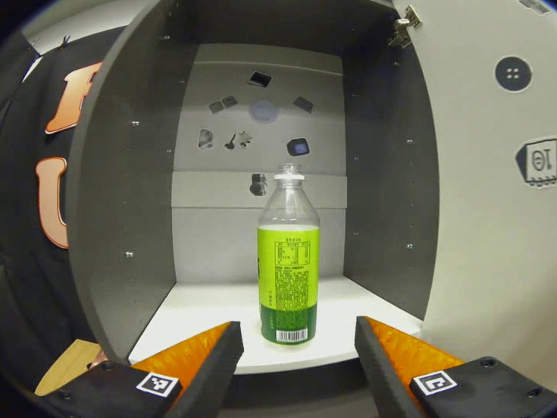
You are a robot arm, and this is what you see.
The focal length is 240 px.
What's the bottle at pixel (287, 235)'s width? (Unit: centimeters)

I'd estimate 6.0 centimeters.

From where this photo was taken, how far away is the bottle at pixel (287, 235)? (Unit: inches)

Around 8.7 inches.

